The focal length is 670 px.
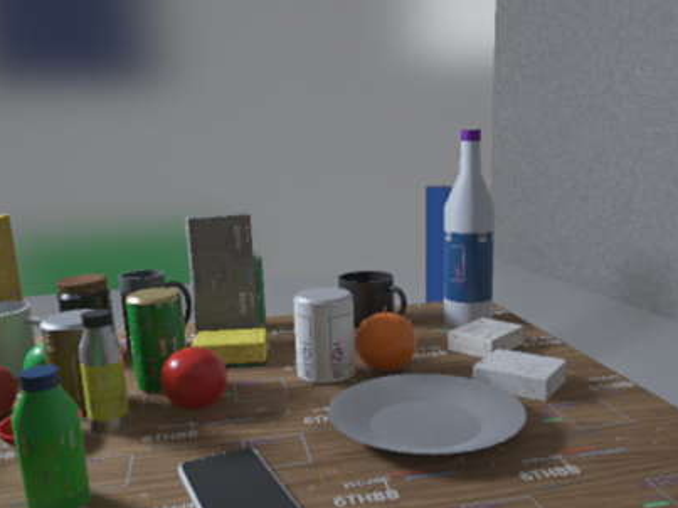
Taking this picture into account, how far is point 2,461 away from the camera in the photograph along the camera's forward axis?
65.7 centimetres

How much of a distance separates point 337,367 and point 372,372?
6.5cm

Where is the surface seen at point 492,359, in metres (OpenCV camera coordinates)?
(0.190, 0.130, 0.827)

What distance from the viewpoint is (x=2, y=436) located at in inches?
25.96

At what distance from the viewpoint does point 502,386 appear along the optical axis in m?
0.787

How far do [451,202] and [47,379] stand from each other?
0.667 metres

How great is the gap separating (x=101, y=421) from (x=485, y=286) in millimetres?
601

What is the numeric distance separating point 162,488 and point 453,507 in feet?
0.854

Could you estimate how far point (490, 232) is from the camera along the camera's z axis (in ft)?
3.400

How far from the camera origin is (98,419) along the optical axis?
2.333ft

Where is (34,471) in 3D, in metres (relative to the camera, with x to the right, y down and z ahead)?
(-0.253, 0.181, 0.546)

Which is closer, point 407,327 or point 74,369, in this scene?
point 74,369

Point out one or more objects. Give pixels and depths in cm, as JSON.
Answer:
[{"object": "mug", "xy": [370, 293], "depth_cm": 105.7}, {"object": "box", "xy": [485, 337], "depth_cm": 91.6}, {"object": "can", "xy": [325, 335], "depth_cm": 81.8}, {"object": "bottle", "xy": [103, 374], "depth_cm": 70.3}]

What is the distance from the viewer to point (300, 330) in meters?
0.832

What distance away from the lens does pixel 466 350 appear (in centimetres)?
92.9

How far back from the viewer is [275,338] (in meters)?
1.030
